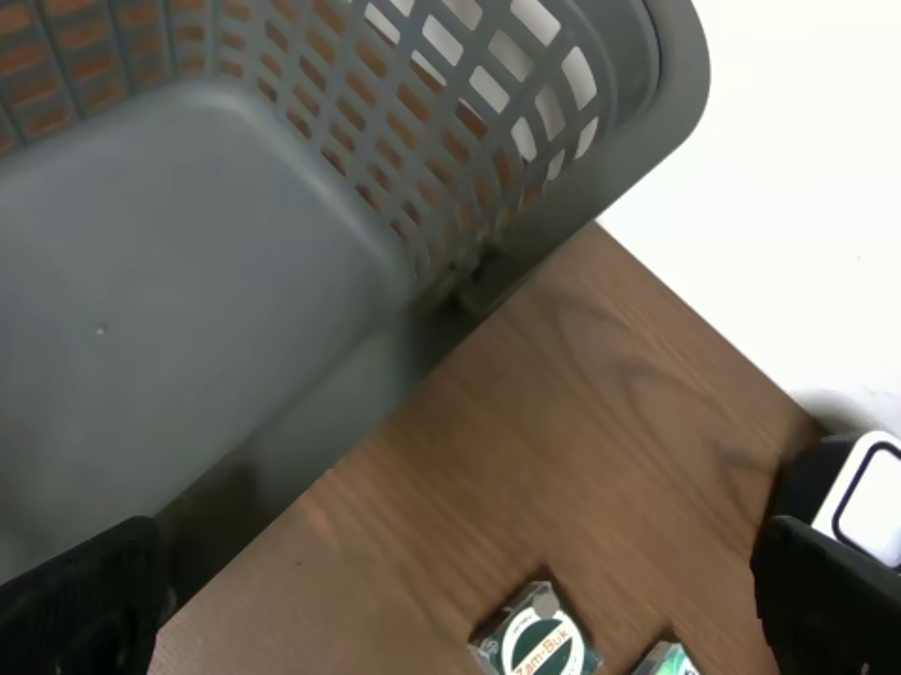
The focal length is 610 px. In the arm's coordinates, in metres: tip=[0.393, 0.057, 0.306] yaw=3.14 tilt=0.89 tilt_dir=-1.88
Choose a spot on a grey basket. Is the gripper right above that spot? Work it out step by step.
Grey basket: at (184, 188)
Spot straight below the gripper: (267, 572)
Offset right in the picture: about -0.082 m
Offset up in the picture: about 0.228 m
Picture right, in the arm's axes = (cos(yaw), sin(yaw)) = (cos(3.14), sin(3.14)) = (-1.000, 0.002)
Picture up, in the arm's axes = (-sin(yaw), cos(yaw)) = (-0.002, -1.000)
Move = offset right * picture right + offset up * picture up = -0.082 * (-1.000, 0.002) + 0.228 * (-0.002, -1.000) = (0.082, -0.228) m
New position = tip + move = (0.393, 0.057) + (0.082, -0.228) = (0.475, -0.171) m
Length of the move = sqrt(0.082^2 + (-0.228)^2) = 0.242 m
Lined up (within 0.02 m)? 0.242 >= 0.02, so no
